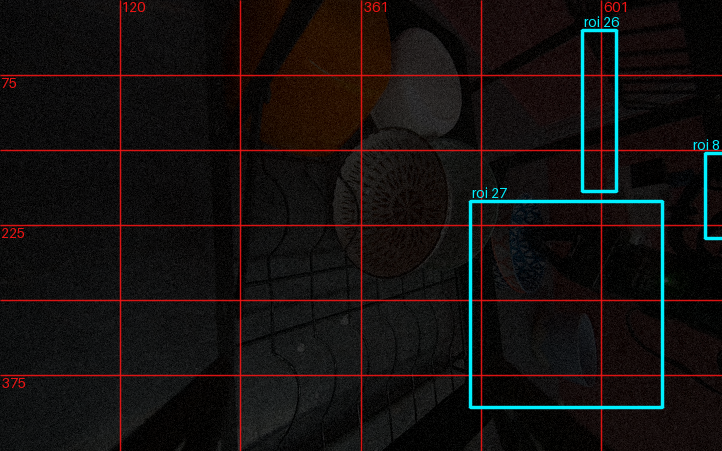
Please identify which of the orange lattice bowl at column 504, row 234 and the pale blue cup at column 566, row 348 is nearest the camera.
The orange lattice bowl.
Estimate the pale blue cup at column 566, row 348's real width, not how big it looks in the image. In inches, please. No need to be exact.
5 in.
